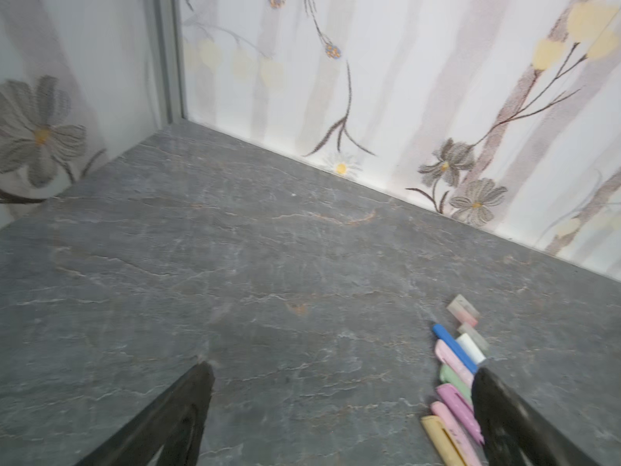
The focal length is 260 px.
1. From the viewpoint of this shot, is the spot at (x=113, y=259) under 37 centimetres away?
yes
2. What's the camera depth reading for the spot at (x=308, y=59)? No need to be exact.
Somewhere near 41 centimetres.
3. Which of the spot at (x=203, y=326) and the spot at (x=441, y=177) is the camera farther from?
That would be the spot at (x=441, y=177).
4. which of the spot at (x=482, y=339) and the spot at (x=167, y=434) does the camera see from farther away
Farther: the spot at (x=482, y=339)
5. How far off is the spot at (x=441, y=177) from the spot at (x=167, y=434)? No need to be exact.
About 52 centimetres.
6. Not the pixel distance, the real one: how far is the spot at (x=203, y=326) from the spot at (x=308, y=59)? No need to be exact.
That's roughly 38 centimetres.
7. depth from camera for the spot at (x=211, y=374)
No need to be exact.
I'd say 10 centimetres.
